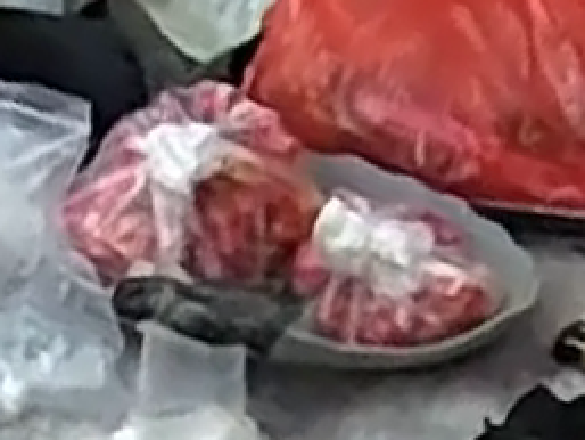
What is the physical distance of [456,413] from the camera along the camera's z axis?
0.544 m

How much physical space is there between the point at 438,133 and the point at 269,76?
6.6cm

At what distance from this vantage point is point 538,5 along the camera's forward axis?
631 mm

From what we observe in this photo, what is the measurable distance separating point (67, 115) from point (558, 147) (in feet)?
0.595

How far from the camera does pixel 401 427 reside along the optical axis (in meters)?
0.541

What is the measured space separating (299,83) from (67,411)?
163 millimetres

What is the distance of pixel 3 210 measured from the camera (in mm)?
562

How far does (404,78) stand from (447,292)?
10.4cm

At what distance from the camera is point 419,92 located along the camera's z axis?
0.634m

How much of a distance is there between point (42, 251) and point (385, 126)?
0.465 feet

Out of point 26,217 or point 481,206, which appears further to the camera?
point 481,206

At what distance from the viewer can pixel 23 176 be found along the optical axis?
1.858 ft

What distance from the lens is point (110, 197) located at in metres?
0.577

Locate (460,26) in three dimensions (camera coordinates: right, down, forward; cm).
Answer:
(6.1, -7.0, 63.3)

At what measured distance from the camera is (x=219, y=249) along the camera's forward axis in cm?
57.7

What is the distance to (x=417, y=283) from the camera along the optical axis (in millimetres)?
561

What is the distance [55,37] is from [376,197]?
0.452ft

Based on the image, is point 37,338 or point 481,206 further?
point 481,206

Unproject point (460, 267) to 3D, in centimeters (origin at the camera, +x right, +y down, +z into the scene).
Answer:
(5.5, 1.6, 56.9)

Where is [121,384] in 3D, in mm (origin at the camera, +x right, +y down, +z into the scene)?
(-52, 50, 542)
